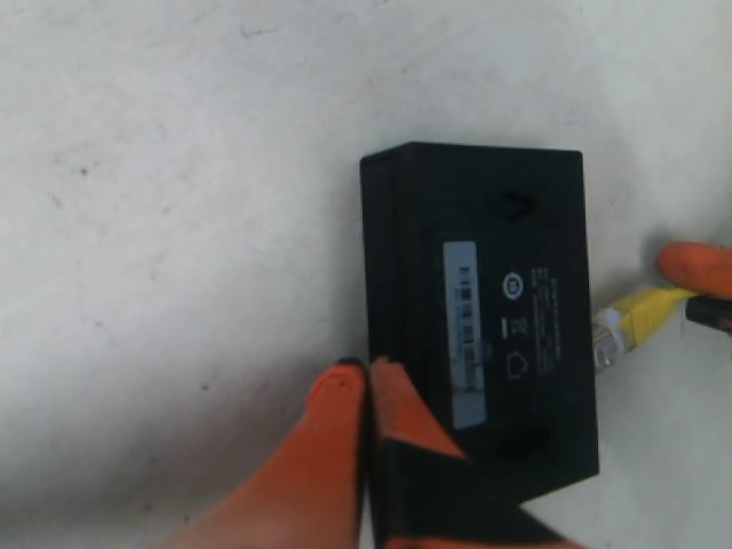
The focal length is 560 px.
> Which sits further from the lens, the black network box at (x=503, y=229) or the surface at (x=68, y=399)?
black network box at (x=503, y=229)
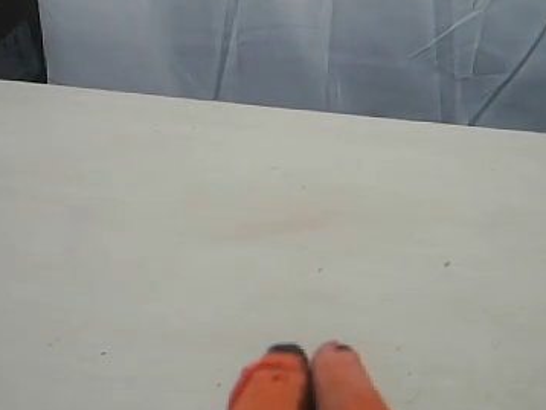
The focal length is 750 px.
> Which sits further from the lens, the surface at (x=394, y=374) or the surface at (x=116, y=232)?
surface at (x=116, y=232)
